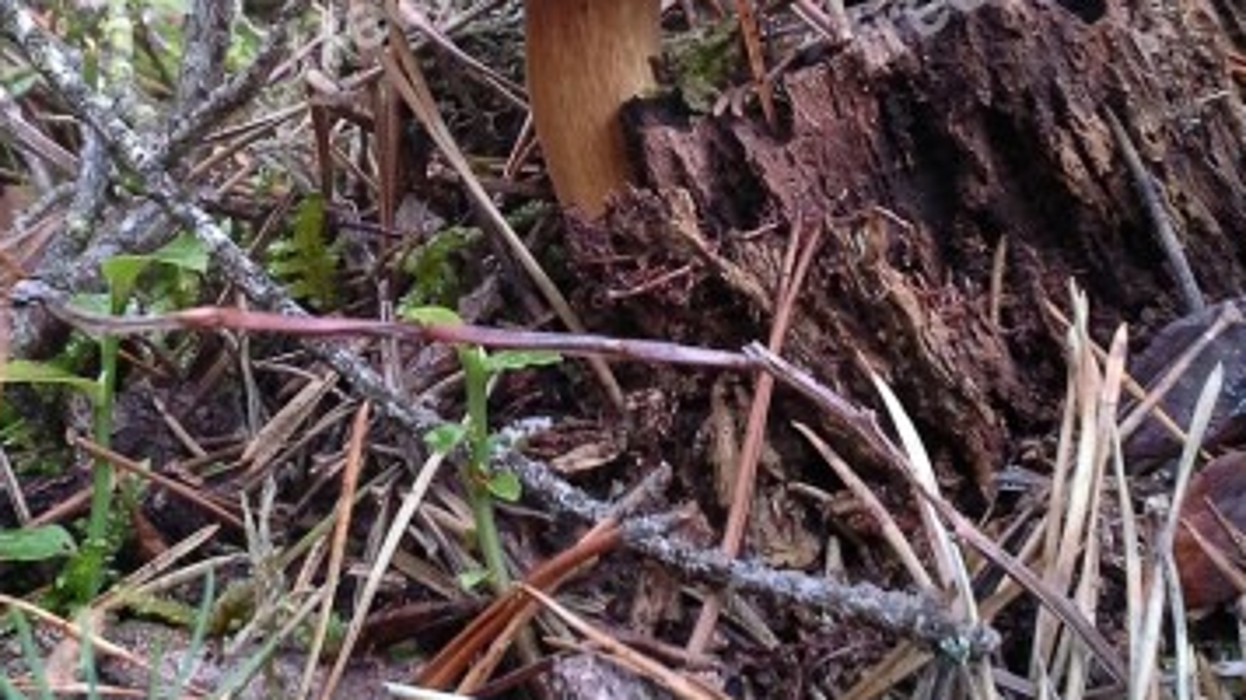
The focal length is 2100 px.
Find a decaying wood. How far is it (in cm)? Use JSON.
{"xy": [957, 194], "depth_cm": 31.4}
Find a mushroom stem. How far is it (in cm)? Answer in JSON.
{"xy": [589, 71], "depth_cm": 33.2}
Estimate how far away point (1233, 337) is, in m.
0.292
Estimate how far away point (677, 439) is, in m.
0.296
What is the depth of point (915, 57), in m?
0.310
